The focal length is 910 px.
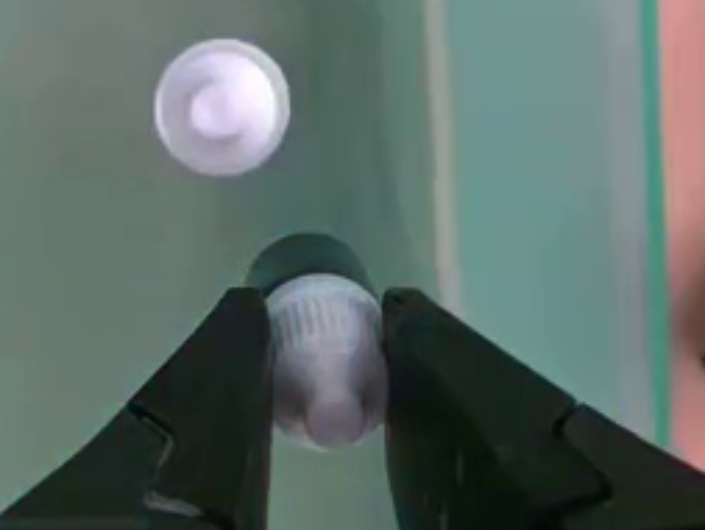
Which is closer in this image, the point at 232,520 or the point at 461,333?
the point at 232,520

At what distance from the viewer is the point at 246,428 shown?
0.072 metres

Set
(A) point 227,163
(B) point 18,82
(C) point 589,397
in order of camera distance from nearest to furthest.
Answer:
(A) point 227,163, (B) point 18,82, (C) point 589,397

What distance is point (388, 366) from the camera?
101mm

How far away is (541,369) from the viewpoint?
163mm

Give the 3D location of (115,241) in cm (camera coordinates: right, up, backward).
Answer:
(-4.0, 0.4, -15.0)

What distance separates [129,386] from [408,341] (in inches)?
3.01

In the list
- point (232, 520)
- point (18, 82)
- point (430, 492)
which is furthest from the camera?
point (18, 82)

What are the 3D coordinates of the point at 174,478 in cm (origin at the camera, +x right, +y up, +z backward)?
(-1.3, -1.5, -6.4)

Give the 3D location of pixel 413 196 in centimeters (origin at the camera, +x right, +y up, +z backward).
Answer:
(1.0, 1.2, -15.4)

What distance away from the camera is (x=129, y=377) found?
0.507ft

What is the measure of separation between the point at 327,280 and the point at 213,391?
0.035m

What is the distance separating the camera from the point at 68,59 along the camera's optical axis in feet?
0.470

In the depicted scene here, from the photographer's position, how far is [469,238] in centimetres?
15.7

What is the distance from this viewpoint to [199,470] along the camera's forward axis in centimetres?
6.5

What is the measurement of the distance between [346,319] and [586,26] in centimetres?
7.7

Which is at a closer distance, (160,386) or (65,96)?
(160,386)

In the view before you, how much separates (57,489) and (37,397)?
98mm

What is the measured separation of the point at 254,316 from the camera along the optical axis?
96 millimetres

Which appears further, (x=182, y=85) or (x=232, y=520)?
(x=182, y=85)

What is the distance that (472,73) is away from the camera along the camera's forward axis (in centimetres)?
15.2

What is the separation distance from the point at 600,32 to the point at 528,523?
10.6 centimetres

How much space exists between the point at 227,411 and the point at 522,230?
9.3cm
